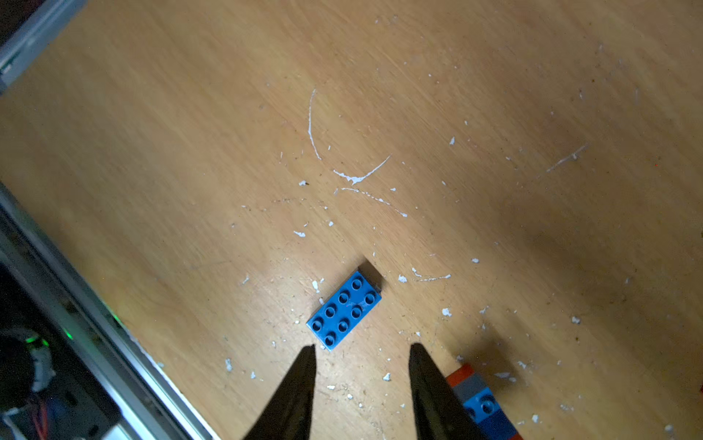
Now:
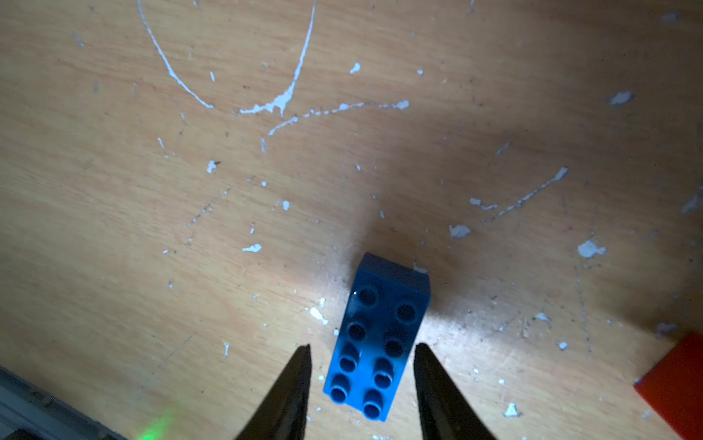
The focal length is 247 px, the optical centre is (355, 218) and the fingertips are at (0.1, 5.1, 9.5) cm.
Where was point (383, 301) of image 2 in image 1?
[361, 290]
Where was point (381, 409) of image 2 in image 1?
[333, 342]
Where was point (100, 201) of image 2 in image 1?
[218, 157]
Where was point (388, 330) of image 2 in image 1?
[356, 304]
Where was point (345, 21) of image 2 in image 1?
[398, 170]
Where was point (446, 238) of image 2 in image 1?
[395, 279]
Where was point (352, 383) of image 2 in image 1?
[325, 324]
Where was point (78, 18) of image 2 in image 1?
[275, 74]
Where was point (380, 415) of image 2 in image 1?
[331, 346]
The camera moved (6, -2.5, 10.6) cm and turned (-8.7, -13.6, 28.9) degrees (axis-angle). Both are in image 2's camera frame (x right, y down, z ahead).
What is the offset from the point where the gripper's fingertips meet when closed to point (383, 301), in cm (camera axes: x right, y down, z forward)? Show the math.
Same point in image 1: (361, 290)
Lens distortion: small
Corrected for the turn = (361, 290) rotated by (8.7, 13.6, -28.9) degrees = (444, 228)
Parallax in y = 228 - 301 = -73 px
Pixels from centre = 228 - 218 = 10 px
Depth = (focal length · move down - pixels from centre · move ahead) / parallax = (247 · (-2.5) - 10 · 10.6) / (-73) = (-617.5 - 106) / (-73) = -723.5 / (-73) = 9.9 cm
Right of the camera ≈ 1.1 cm
Down from the camera ≈ 3.1 cm
Offset = (right, down, depth) - fingertips = (1.1, 3.1, 9.9) - (0.1, 5.1, 9.5) = (1.0, -2.0, 0.4) cm
Would the fingertips close on that exact spot? maybe
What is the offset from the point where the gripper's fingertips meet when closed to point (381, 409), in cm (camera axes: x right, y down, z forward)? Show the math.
Same point in image 1: (333, 342)
Lens distortion: small
Corrected for the turn = (333, 342) rotated by (8.7, 13.6, -28.9) degrees = (441, 284)
Parallax in y = 284 - 409 = -125 px
Pixels from centre = 284 - 218 = 66 px
Depth = (focal length · move down - pixels from centre · move ahead) / parallax = (247 · (-2.5) - 66 · 10.6) / (-125) = (-617.5 - 699.6) / (-125) = -1317.1 / (-125) = 10.5 cm
Right of the camera ≈ 1.1 cm
Down from the camera ≈ 7.6 cm
Offset = (right, down, depth) - fingertips = (1.1, 7.6, 10.5) - (0.1, 5.1, 9.5) = (1.0, 2.5, 1.0) cm
Would the fingertips close on that exact spot? no
